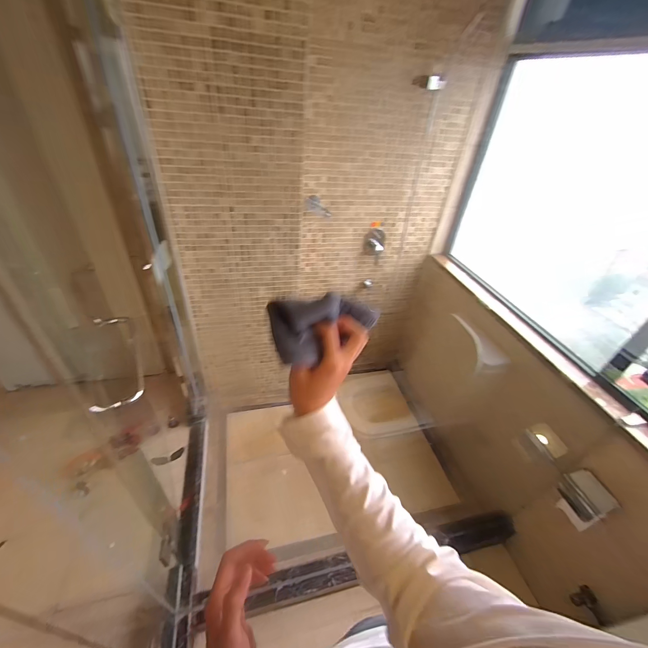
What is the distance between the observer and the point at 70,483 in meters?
1.354

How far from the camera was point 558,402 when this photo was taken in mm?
1005

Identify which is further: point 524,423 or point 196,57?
point 524,423

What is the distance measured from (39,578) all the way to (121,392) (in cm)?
70.5

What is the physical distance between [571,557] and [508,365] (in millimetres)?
700

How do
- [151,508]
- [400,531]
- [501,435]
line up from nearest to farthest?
[400,531]
[501,435]
[151,508]

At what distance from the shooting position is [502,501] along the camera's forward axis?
1317 millimetres

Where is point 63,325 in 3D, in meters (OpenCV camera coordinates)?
(-1.039, 0.005, 1.220)

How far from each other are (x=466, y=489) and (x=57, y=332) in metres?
1.976

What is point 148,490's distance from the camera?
1.421m

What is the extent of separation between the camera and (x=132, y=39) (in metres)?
0.853

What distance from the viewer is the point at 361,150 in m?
1.359

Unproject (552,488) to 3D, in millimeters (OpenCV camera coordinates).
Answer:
(818, 590, 1095)

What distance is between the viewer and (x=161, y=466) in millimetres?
1477

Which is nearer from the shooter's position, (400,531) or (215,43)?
(400,531)

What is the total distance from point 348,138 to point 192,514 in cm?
174.7

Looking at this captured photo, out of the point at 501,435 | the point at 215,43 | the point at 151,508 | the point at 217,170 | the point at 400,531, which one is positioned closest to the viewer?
the point at 400,531

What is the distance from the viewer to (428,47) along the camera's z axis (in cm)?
116.1

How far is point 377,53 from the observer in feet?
3.859

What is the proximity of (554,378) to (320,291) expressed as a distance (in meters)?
1.076

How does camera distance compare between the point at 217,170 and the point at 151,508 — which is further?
the point at 151,508

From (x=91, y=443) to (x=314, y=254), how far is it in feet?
4.609

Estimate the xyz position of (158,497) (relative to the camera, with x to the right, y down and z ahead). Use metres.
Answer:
(-0.757, 0.795, 1.391)
